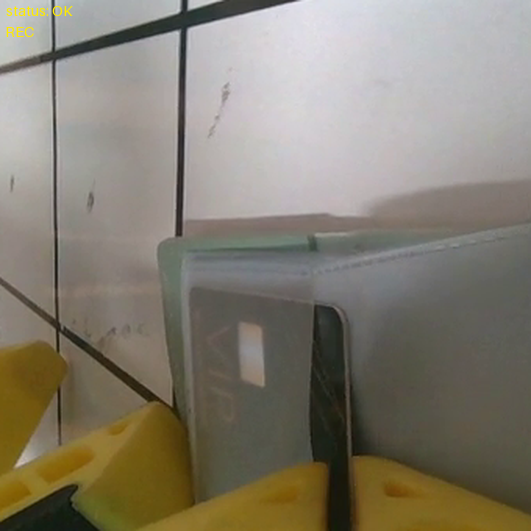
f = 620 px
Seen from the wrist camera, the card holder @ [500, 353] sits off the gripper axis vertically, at one inch up.
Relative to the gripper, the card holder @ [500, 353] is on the right.
